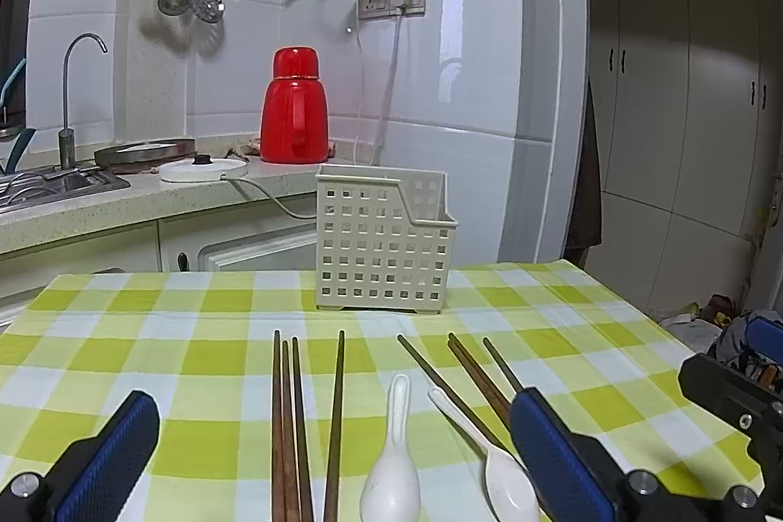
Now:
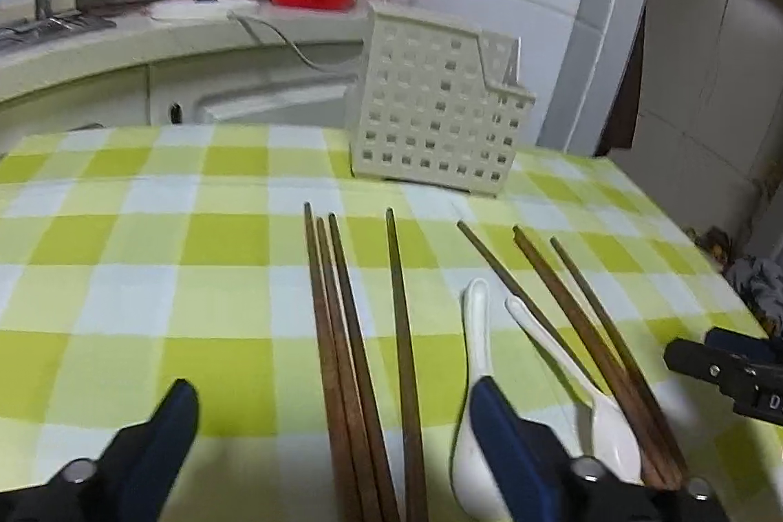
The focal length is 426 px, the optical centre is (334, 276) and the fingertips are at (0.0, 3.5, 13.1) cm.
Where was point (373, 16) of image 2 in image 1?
[317, 179]
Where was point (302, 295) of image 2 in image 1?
[265, 393]
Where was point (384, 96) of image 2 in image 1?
[333, 243]
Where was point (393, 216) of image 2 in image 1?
[344, 336]
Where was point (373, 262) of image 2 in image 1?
[323, 370]
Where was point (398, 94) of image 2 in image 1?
[343, 240]
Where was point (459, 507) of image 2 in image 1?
out of view
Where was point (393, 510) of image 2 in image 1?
out of view
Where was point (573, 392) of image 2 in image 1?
[481, 453]
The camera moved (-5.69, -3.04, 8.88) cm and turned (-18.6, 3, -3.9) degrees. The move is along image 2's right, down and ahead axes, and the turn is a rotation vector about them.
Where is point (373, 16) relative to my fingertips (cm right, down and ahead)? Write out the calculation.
In image 1: (317, 179)
Lens distortion: too large to triangulate
Depth ≈ 26.9 cm
Right of the camera ≈ 2.9 cm
Down from the camera ≈ -19.1 cm
Offset = (right, down, depth) - fingertips = (2.9, -19.1, 26.9) - (0.0, 3.5, 13.1) = (2.9, -22.6, 13.8) cm
Is that point where the fingertips would close? no
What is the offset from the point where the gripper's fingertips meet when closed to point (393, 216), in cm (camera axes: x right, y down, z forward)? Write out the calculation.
In image 1: (344, 336)
Lens distortion: small
Without the rotation = (344, 336) rotated by (18.6, -3, 3.9) degrees = (322, 196)
Shift in x = 322 - 393 = -71 px
Pixels from centre = 322 - 334 = -12 px
Depth = (focal length × move right - pixels from centre × move ahead) / shift = (426 × (-5.69) - (-12) × 8.88) / (-71) = (-2423.94 - (-106.56)) / (-71) = -2317.38 / (-71) = 32.6 cm
Right of the camera = (x - centre x) × depth / focal length = (393 - 334) × 32.6 / 426 = 4.5 cm
Down from the camera = (y - centre y) × depth / focal length = (216 - 276) × 32.6 / 426 = -4.6 cm
Offset = (right, down, depth) - fingertips = (4.5, -4.6, 32.6) - (0.0, 3.5, 13.1) = (4.5, -8.1, 19.5) cm
Is that point where the fingertips would close? no
